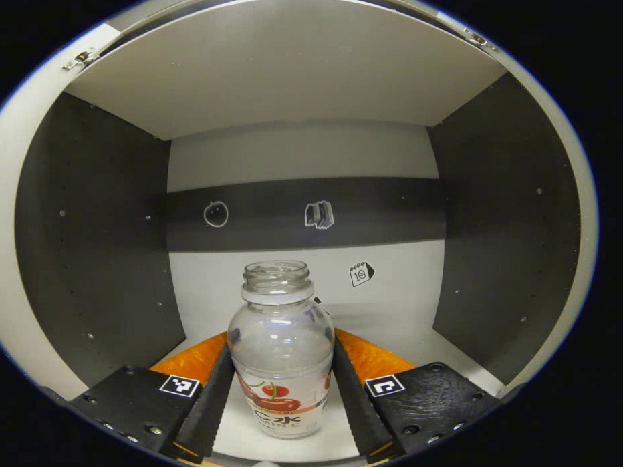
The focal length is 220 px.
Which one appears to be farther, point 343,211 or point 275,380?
point 343,211

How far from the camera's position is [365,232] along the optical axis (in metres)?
0.316

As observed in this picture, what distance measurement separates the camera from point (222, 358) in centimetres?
9.5

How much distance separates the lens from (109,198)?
6.60 inches

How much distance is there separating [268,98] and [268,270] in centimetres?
24.7

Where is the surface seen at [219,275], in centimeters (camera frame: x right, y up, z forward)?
(-14.1, -7.4, 30.8)

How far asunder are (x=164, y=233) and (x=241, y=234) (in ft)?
0.447

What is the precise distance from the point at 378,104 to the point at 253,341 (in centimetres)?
33.6

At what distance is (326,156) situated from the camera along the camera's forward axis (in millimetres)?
305

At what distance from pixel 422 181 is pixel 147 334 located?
50.3cm

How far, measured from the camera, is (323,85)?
0.201m

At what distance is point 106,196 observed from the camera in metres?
0.163

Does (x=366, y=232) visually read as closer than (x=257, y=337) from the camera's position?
No

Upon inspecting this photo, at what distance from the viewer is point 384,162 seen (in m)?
0.311

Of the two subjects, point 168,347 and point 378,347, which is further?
point 168,347

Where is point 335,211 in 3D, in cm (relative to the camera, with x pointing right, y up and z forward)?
(3.6, 3.6, 31.1)

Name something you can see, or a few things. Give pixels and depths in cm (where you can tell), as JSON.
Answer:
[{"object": "cabinet shelf", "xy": [458, 347]}, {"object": "capless bottle", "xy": [281, 357], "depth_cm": 9.1}]

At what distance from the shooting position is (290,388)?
90 mm
